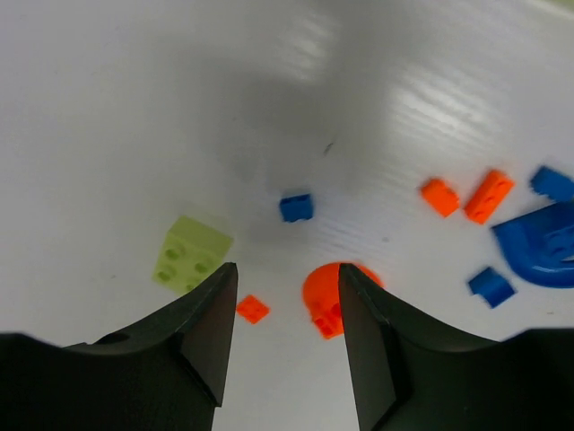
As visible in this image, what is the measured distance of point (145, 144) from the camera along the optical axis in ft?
0.571

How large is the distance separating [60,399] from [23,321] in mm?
276

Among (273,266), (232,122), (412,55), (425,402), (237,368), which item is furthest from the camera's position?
(237,368)

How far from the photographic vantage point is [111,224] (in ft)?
0.658

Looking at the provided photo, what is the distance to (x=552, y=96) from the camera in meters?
0.141

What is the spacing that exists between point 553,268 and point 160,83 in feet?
0.664

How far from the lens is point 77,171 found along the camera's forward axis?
0.187 m

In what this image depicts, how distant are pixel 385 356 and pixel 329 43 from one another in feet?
0.395

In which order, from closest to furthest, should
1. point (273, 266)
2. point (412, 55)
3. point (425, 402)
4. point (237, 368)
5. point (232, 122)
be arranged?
point (425, 402)
point (412, 55)
point (232, 122)
point (273, 266)
point (237, 368)

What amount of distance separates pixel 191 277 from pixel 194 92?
0.093 m

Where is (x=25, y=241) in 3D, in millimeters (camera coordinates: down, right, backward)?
(14, -166, -216)

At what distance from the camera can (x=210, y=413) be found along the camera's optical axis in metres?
0.098

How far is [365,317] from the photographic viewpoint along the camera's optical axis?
0.097 metres

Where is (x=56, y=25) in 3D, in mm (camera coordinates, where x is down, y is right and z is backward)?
(-85, -103, -153)

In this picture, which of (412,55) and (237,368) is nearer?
(412,55)

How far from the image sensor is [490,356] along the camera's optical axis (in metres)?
0.042

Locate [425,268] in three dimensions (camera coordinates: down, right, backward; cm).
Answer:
(2.6, 7.0, -18.7)

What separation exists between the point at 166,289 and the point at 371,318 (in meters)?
0.164

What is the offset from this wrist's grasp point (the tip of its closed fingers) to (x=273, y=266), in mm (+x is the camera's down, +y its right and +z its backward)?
(4, -8, -50)

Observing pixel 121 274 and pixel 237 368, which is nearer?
pixel 121 274

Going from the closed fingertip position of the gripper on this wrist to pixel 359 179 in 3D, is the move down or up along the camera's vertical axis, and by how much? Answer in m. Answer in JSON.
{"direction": "up", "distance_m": 0.041}

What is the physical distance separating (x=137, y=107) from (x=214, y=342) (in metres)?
0.120

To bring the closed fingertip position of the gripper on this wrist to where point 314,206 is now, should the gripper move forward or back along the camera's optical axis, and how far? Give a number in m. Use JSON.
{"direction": "forward", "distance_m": 0.029}

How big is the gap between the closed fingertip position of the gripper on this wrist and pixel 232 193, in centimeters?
5.5

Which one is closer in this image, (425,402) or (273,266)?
(425,402)

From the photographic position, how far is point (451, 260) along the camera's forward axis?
18.3cm

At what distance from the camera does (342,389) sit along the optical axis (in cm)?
24.2
